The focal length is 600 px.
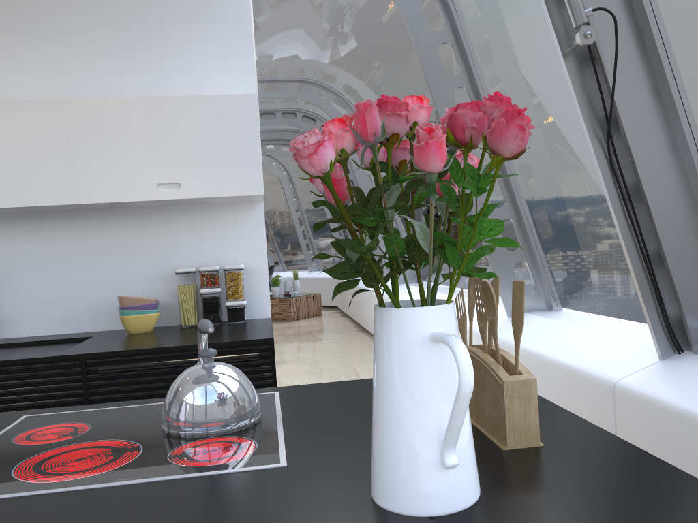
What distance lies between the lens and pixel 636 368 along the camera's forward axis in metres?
2.43

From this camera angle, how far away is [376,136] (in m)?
0.80

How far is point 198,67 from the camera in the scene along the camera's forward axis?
3.35m

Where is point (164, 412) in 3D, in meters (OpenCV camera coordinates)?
(-0.40, 0.33, 1.31)

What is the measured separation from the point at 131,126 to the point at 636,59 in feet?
7.43

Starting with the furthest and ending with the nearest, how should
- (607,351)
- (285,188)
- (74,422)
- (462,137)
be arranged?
(285,188)
(607,351)
(74,422)
(462,137)

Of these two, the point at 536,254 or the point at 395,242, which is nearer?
the point at 395,242

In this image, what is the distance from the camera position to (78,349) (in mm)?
2635

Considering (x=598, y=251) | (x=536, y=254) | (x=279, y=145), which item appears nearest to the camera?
(x=598, y=251)

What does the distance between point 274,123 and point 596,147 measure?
6.80 meters

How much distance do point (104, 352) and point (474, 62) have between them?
274 centimetres

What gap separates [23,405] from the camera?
2486mm

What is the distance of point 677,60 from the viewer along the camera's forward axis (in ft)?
7.18

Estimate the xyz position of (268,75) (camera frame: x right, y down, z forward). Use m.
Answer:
(-0.93, -2.14, 6.94)

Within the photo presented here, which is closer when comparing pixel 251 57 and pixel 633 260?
pixel 633 260

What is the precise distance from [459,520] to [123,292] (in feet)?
9.40

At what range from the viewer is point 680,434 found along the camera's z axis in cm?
200

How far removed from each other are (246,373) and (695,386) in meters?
1.73

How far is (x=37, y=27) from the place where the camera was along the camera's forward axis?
323cm

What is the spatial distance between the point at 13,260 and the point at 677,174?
3.20 metres

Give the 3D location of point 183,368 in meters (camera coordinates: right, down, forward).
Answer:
(-0.71, 0.46, 2.57)

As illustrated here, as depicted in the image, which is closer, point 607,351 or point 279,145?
point 607,351

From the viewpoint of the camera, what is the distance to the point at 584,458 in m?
1.00
